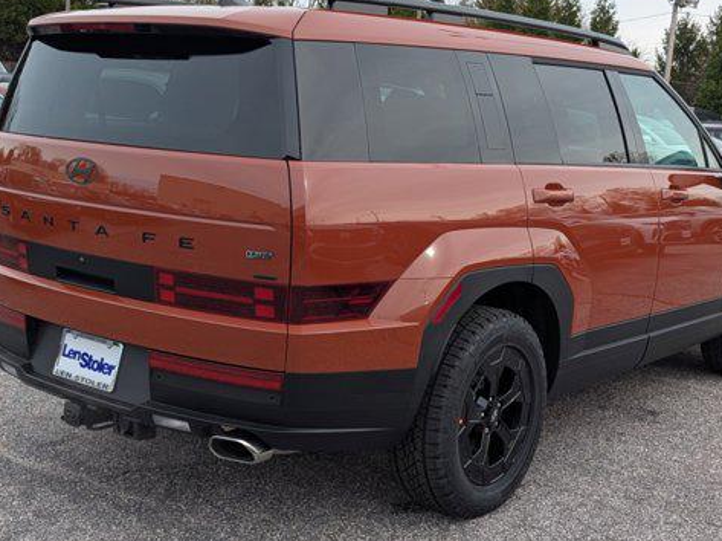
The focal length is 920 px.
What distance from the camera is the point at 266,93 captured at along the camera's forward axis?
286 centimetres

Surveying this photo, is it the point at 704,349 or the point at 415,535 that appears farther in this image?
the point at 704,349

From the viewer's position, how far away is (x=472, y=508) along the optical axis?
3363 mm

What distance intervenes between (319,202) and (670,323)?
246 cm

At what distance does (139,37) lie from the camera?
3136mm

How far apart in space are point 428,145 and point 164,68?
0.92m

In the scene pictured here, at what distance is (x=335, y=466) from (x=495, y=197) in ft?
4.45

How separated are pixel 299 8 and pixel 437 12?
0.73 meters

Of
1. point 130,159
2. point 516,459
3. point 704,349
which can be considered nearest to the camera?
point 130,159

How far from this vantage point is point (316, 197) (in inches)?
109

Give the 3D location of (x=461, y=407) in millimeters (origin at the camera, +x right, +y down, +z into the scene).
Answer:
(353, 478, 3228)

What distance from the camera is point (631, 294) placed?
4.12 meters

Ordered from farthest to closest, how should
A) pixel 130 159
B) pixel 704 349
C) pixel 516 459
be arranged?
pixel 704 349, pixel 516 459, pixel 130 159

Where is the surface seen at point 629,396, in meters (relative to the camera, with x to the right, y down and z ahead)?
(1.48, 0.70, 5.07)

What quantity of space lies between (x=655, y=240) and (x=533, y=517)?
148cm

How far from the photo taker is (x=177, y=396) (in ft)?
9.74

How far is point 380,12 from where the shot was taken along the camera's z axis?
333 centimetres

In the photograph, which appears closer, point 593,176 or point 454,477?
point 454,477

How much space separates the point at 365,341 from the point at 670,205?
6.95ft

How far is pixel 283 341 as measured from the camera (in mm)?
2798

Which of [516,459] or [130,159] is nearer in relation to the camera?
[130,159]

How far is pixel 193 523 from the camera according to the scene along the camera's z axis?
10.8ft

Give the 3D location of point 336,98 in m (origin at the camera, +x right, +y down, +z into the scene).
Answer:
(-0.08, -0.55, 2.93)
